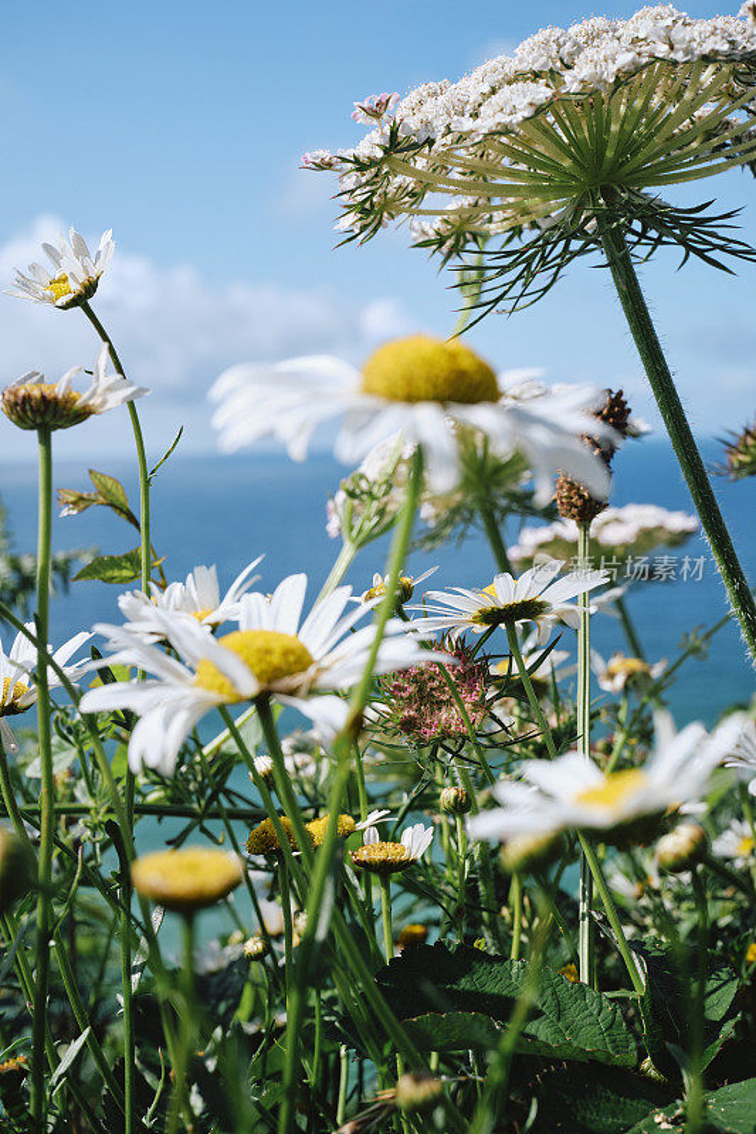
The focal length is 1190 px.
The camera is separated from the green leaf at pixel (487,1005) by 0.22 meters.
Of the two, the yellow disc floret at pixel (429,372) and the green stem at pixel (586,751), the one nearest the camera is the yellow disc floret.
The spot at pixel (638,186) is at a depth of 0.33 meters.
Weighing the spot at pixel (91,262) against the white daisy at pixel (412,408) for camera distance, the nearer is the white daisy at pixel (412,408).
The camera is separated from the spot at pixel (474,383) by 0.17 meters.
